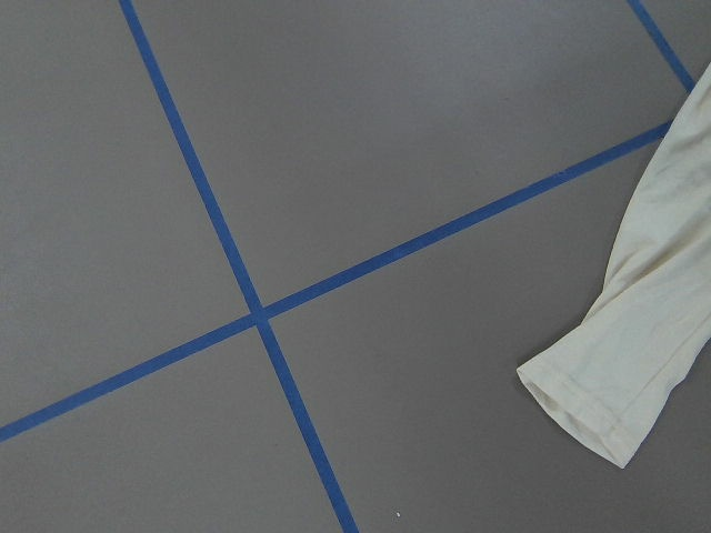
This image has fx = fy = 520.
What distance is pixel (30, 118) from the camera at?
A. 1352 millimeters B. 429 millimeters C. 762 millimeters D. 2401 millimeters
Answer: B. 429 millimeters
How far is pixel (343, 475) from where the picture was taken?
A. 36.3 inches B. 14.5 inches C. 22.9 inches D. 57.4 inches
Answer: B. 14.5 inches
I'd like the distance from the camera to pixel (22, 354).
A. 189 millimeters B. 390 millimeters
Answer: B. 390 millimeters
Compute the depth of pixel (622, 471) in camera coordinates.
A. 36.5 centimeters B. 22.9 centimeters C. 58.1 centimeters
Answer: A. 36.5 centimeters
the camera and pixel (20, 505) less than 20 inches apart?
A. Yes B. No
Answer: A. Yes
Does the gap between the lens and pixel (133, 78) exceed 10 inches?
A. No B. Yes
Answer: B. Yes
